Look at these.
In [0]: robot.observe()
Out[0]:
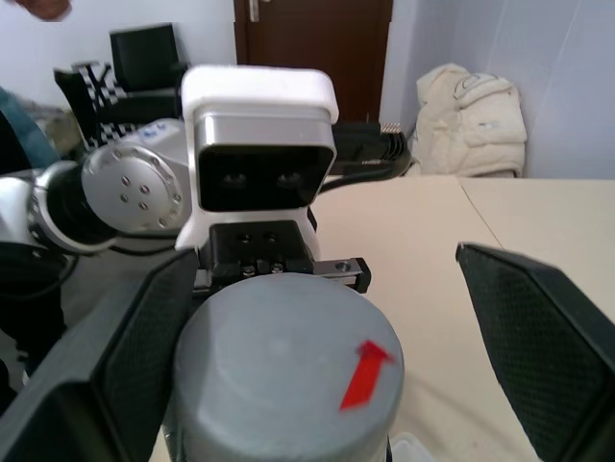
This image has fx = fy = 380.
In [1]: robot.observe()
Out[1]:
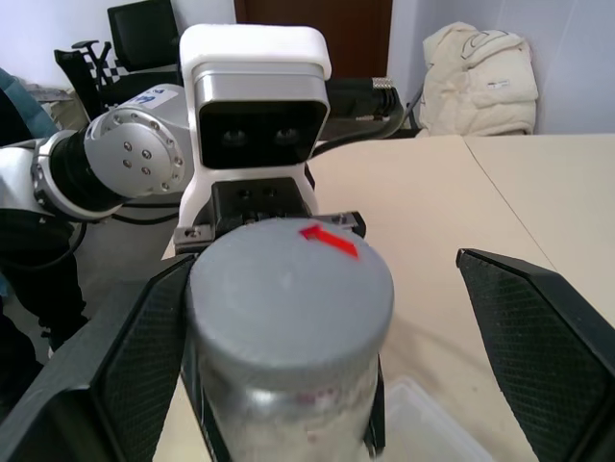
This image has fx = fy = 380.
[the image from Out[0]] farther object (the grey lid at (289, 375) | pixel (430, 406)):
pixel (430, 406)
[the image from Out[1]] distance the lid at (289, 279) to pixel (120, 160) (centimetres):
20
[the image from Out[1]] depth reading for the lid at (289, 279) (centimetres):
8
